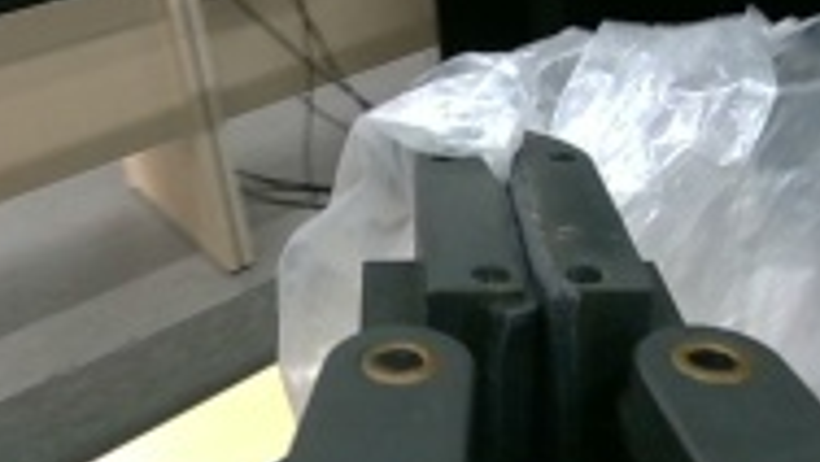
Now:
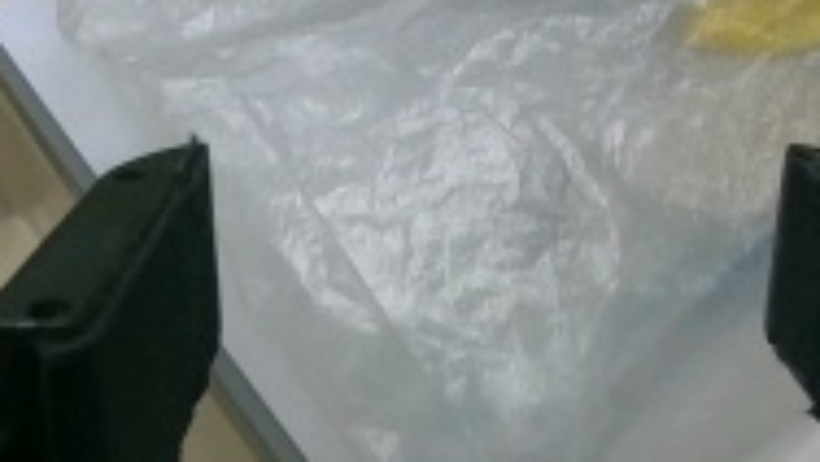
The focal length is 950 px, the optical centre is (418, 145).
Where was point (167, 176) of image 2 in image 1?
on the gripper
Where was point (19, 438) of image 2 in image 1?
on the gripper
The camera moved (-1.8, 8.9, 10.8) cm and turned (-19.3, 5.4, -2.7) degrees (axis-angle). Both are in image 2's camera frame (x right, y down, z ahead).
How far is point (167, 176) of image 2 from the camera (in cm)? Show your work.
Same point in image 1: it moves with the camera, so can't triangulate
Estimated depth ≈ 9.3 cm
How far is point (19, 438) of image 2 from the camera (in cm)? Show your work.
Same point in image 1: it moves with the camera, so can't triangulate
Estimated depth ≈ 6.9 cm
